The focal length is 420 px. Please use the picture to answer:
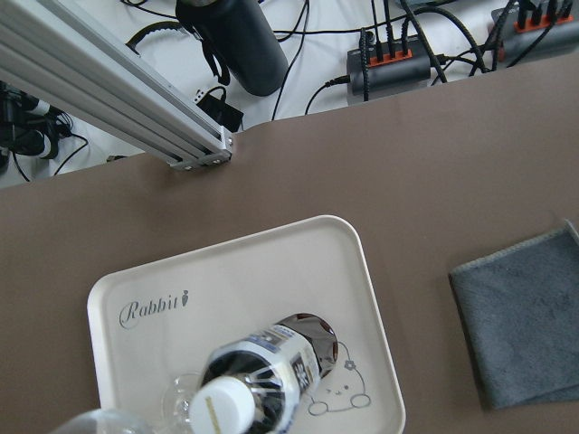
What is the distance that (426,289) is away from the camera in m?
0.396

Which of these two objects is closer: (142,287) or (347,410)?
(347,410)

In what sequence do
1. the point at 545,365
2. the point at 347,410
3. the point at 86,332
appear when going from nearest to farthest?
the point at 545,365
the point at 347,410
the point at 86,332

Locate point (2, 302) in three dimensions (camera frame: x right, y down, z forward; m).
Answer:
(-0.353, 0.106, 0.509)

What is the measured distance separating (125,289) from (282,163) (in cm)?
22.7

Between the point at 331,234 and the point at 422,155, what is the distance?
0.391ft

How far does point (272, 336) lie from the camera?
31.2 centimetres

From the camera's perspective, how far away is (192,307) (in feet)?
1.474

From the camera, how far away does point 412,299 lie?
0.398 metres

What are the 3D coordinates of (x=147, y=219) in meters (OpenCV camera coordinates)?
(-0.164, 0.004, 0.477)

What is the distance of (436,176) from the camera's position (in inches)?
16.06

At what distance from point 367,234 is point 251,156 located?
15.1 cm

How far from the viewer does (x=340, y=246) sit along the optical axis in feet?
1.375

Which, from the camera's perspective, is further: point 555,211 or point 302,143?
point 302,143

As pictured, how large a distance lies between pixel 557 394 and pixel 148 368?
1.293ft

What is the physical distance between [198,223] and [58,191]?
193mm

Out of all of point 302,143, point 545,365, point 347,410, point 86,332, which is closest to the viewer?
point 545,365

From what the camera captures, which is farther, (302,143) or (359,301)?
(302,143)

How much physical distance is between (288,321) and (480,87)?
29.5 cm

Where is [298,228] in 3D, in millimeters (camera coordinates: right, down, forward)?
(8, 13, 432)

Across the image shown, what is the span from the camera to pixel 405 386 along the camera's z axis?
0.389 metres

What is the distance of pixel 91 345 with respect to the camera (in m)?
0.473

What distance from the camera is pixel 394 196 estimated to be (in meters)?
0.415
